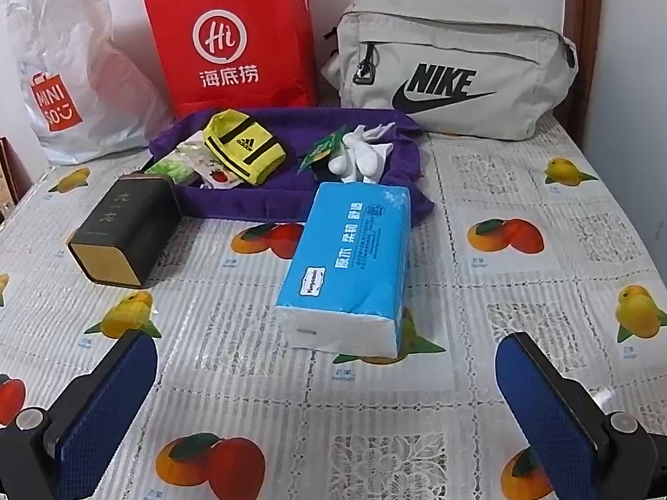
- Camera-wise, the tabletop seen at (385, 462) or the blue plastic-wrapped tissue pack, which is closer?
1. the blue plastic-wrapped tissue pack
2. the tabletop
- 2. the tabletop
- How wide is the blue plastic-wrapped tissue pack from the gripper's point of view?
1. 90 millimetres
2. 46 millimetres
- 1. 90 millimetres
